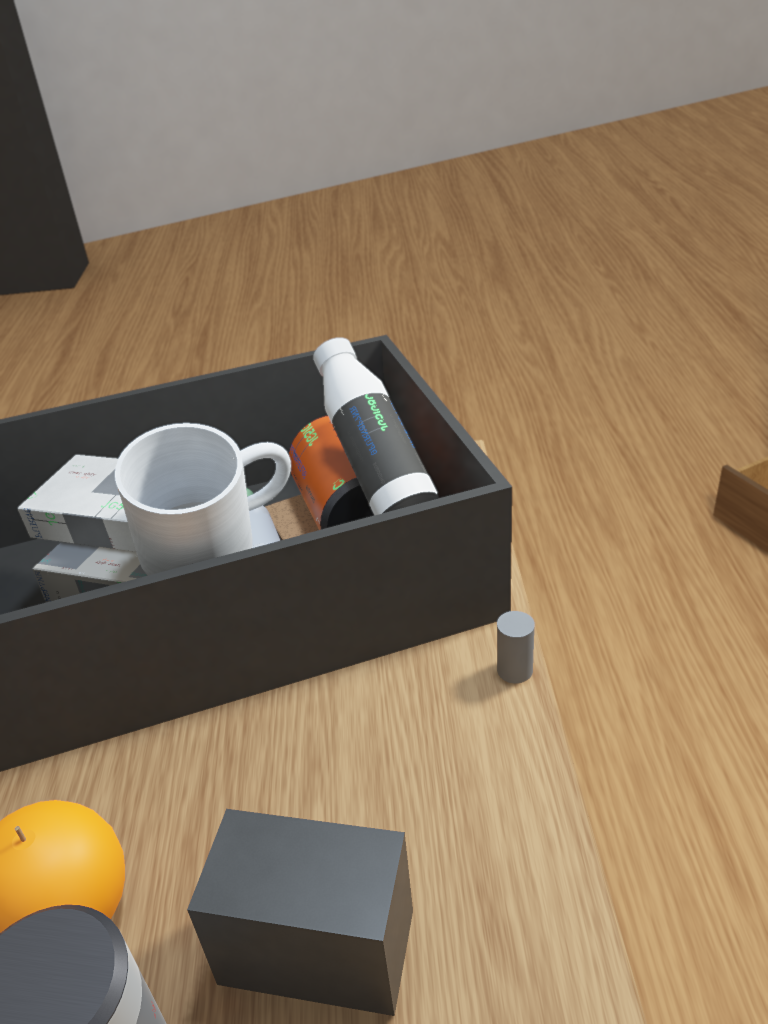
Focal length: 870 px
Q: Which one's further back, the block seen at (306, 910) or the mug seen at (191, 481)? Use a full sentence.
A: Of the pair the block seen at (306, 910) and the mug seen at (191, 481), the one farther out is the mug.
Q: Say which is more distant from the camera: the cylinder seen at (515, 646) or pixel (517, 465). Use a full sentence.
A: Of the cylinder seen at (515, 646) and pixel (517, 465), the more distant from the viewpoint is pixel (517, 465).
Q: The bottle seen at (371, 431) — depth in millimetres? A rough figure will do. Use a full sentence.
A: Seen from the camera, the bottle seen at (371, 431) lies at a depth of 604 mm.
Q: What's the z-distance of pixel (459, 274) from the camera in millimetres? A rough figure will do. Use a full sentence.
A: The camera is separated from pixel (459, 274) by 2786 mm.
